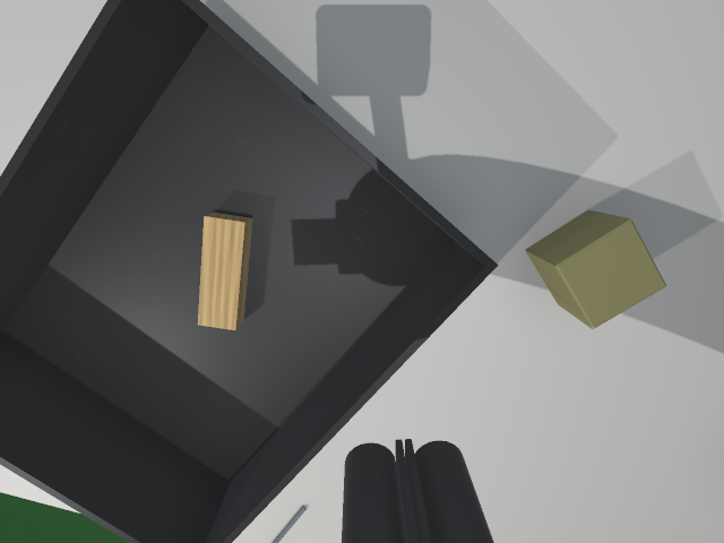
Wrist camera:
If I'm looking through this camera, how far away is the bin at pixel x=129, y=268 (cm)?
28.3 cm
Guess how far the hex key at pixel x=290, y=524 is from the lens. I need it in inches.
13.2 in
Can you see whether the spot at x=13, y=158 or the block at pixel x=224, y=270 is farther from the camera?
The block at pixel x=224, y=270
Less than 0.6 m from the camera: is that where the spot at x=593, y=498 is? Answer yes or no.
Yes
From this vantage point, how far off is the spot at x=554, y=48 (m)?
0.250 m
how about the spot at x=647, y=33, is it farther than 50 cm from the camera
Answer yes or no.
No
